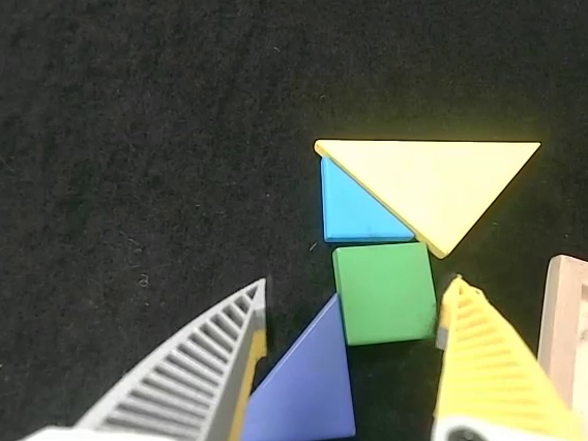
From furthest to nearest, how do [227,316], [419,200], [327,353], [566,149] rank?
[566,149], [419,200], [327,353], [227,316]

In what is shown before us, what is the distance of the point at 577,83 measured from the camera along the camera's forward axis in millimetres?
222

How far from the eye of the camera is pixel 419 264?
17.6 cm

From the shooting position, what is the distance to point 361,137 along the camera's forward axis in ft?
0.664

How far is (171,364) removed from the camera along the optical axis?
9.3 cm

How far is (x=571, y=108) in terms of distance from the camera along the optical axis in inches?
8.55

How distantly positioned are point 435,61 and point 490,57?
1.08 inches

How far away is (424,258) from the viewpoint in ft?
0.582

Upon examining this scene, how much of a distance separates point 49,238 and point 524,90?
0.212 meters

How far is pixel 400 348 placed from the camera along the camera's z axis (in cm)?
17.5

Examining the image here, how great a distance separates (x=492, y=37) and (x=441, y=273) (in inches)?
4.79

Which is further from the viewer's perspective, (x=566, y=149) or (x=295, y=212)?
(x=566, y=149)

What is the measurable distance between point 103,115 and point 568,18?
0.227 m

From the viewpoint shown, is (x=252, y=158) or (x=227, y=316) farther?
(x=252, y=158)

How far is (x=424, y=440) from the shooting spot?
0.165m

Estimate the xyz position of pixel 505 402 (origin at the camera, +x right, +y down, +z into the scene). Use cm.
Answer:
(4.0, 3.5, 9.0)

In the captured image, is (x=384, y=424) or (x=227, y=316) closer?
(x=227, y=316)

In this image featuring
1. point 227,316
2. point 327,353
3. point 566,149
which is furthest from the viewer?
point 566,149

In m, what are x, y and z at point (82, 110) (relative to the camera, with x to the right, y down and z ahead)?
(-0.087, -0.045, 0.194)

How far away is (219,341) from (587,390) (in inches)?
5.79

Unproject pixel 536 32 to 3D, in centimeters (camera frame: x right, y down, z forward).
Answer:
(11.9, -9.2, 23.0)

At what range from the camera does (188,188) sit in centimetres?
18.7

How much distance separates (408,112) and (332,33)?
0.169 feet
